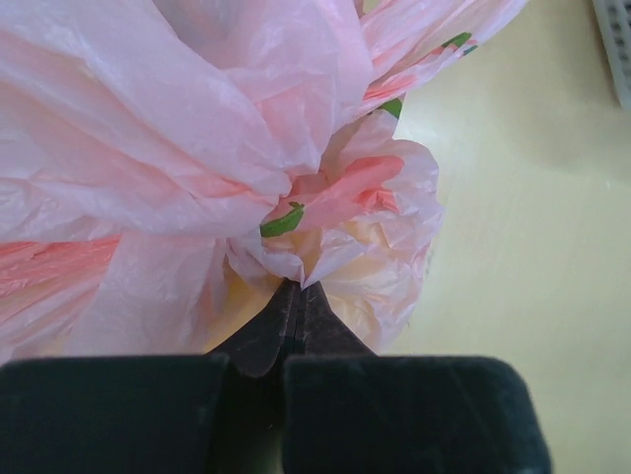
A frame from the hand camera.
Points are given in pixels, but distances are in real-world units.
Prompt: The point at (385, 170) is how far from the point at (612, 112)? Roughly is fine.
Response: Straight-line distance, the point at (612, 112) to the point at (385, 170): 23 centimetres.

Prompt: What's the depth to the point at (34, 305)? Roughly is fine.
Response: By my estimate, the point at (34, 305) is 16 centimetres from the camera.

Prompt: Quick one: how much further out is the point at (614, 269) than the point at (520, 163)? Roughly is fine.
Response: Relative to the camera, the point at (614, 269) is deeper than the point at (520, 163) by 5 centimetres.

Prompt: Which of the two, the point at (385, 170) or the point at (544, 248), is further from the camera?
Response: Checking the point at (385, 170) against the point at (544, 248), the farther from the camera turns out to be the point at (544, 248).

